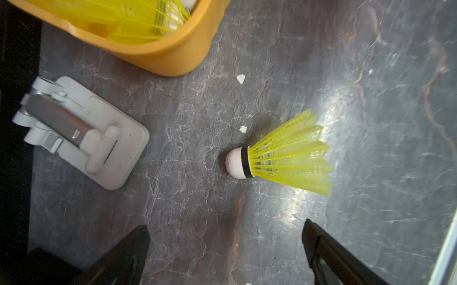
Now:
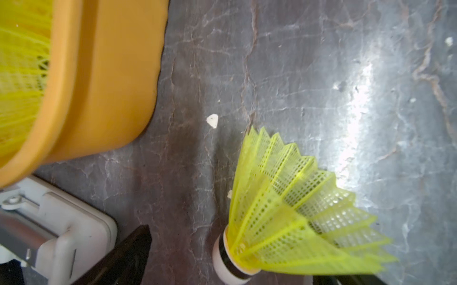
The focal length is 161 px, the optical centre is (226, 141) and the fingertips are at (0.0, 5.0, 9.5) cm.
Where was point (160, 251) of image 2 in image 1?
[179, 160]
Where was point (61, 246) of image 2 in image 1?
[110, 133]
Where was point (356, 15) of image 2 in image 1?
[333, 44]
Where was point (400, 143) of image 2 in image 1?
[342, 116]
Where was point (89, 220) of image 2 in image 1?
[132, 123]
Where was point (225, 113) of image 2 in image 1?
[250, 76]
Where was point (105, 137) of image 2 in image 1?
[179, 63]
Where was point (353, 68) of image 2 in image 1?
[326, 70]
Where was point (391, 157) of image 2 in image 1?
[336, 123]
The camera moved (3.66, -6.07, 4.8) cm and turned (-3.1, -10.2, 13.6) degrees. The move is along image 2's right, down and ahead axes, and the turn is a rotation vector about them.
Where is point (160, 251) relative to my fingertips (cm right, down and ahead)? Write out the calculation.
Match in image 1: (179, 160)
Lens distortion: small
With the camera's turn undone = (179, 160) rotated by (3.1, 10.2, -13.6) degrees = (213, 158)
Shift in y = 158 - 251 = -93 px
Pixels from centre = 158 - 141 = 17 px
Depth = (focal length × move down - pixels from centre × move ahead) / shift = (161 × (-6.07) - 17 × 4.8) / (-93) = (-977.27 - 81.6) / (-93) = -1058.87 / (-93) = 11.4 cm
Right of the camera ≈ -4.7 cm
Down from the camera ≈ 7.3 cm
Offset = (right, down, depth) - fingertips = (-4.7, 7.3, 11.4) - (0.0, 5.0, 9.5) = (-4.7, 2.3, 1.9) cm
Between the fingers? no
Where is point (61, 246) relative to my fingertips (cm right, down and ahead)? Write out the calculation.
Match in image 1: (110, 133)
Lens distortion: small
With the camera's turn undone = (110, 133) rotated by (3.1, 10.2, -13.6) degrees = (149, 147)
Shift in y = 147 - 246 = -99 px
Pixels from centre = 147 - 141 = 6 px
Depth = (focal length × move down - pixels from centre × move ahead) / shift = (161 × (-6.07) - 6 × 4.8) / (-99) = (-977.27 - 28.8) / (-99) = -1006.07 / (-99) = 10.2 cm
Right of the camera ≈ -10.5 cm
Down from the camera ≈ 6.3 cm
Offset = (right, down, depth) - fingertips = (-10.5, 6.3, 10.2) - (0.0, 5.0, 9.5) = (-10.5, 1.3, 0.7) cm
Between the fingers? no
